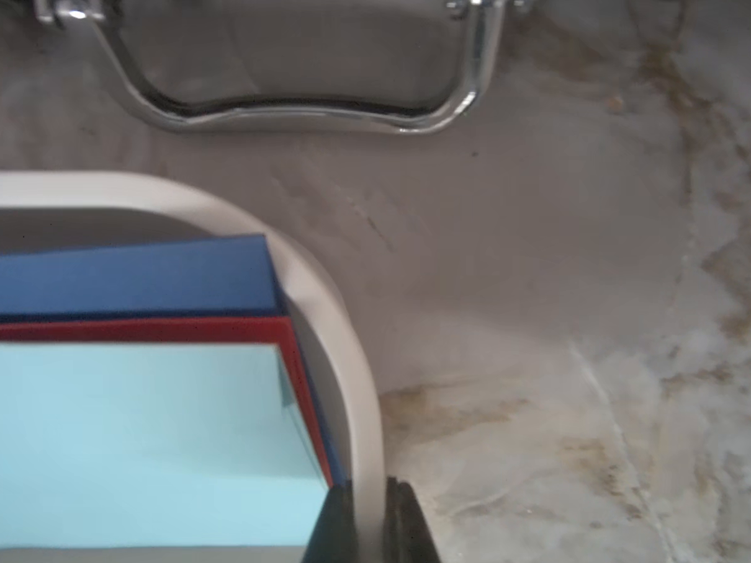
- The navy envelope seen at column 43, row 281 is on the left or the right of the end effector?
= left
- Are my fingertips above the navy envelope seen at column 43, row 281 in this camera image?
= no
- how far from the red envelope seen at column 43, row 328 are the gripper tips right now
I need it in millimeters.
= 76
